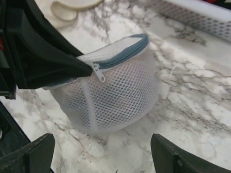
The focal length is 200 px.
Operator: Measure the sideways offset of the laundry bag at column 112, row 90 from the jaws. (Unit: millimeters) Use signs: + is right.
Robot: 10
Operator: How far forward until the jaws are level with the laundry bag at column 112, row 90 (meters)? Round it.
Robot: 0.11
